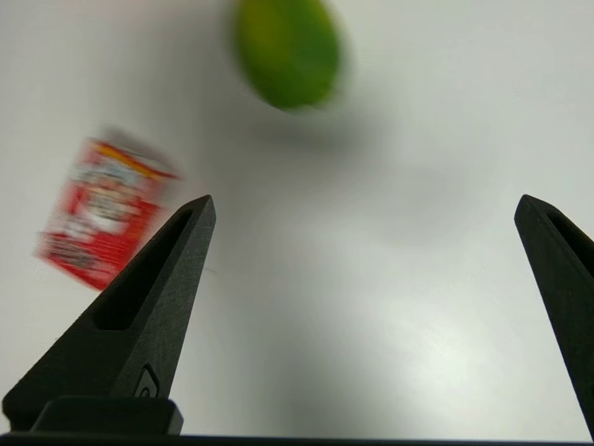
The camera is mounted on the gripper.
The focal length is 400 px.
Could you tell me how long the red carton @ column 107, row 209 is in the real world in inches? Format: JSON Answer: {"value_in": 3.4}
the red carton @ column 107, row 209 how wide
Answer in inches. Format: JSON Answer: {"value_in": 2.2}
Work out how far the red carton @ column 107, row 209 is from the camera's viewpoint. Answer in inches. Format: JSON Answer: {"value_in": 9.8}
